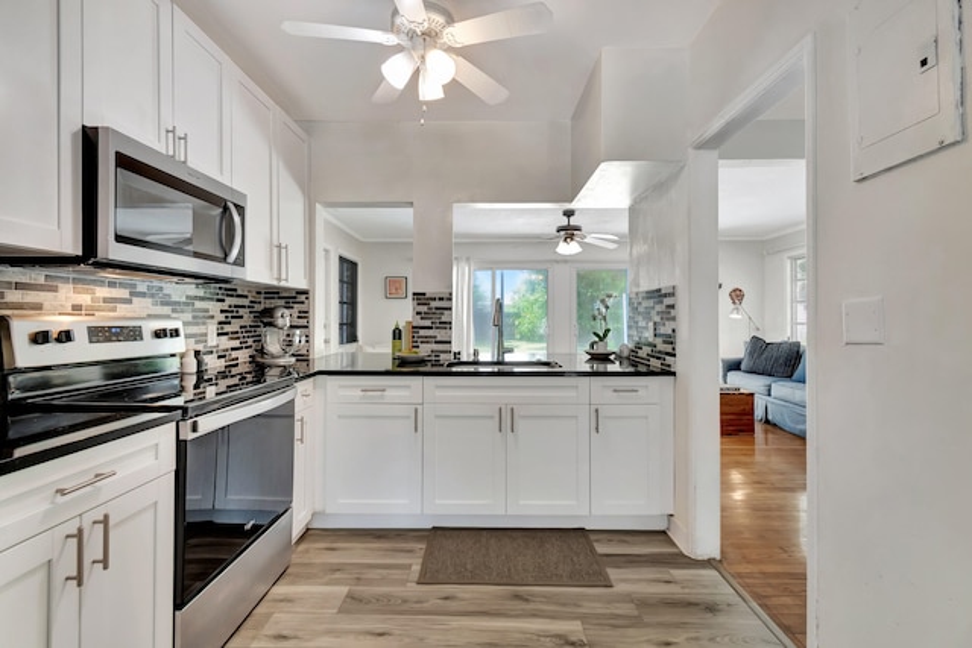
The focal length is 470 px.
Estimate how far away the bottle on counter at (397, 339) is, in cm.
319.9
